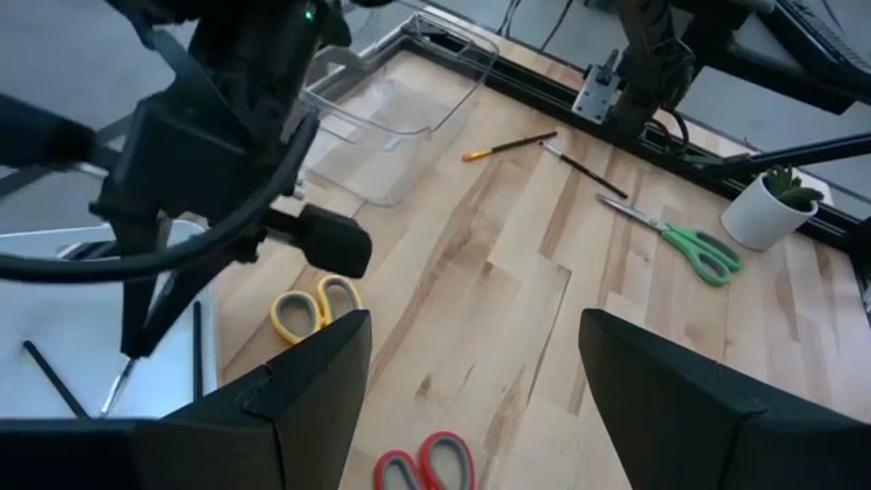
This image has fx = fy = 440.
end effector lateral offset to the red-handled scissors at <440, 440>	1.0 centimeters to the left.
forward reach from the fingertips to the white tray at <64, 317>	19.4 centimeters.
Image vertical correction to aim the fingers at the red-handled scissors at <440, 440>	Down.
